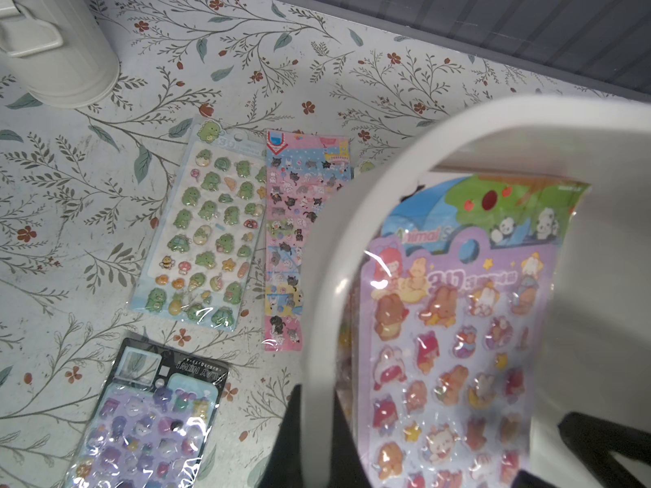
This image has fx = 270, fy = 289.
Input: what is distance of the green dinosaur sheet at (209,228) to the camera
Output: From the viewpoint of this photo, the green dinosaur sheet at (209,228) is 0.267 meters away.
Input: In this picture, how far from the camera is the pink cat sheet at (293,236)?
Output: From the look of it, the pink cat sheet at (293,236) is 0.284 meters from the camera.
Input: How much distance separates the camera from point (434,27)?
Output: In camera coordinates, point (434,27) has a depth of 0.418 meters.
